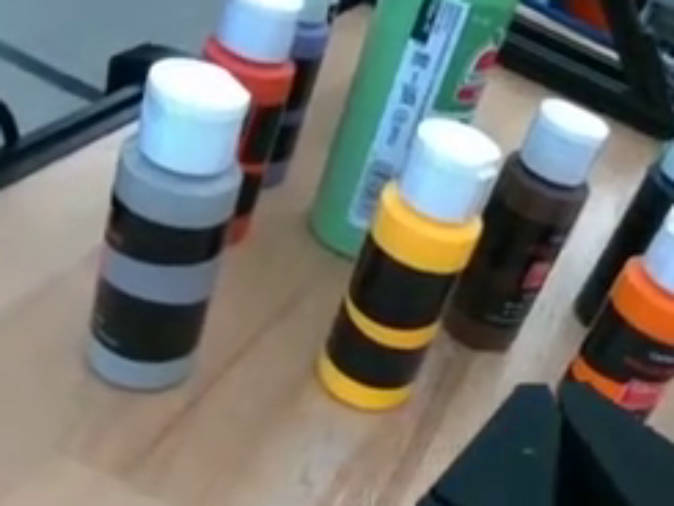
Vertical direction of the white cap seen at column 193, row 94 from the orange bottle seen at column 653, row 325 in the frame: up
For the white cap seen at column 193, row 94 to get to the orange bottle, it must be dragged across the image to the right.
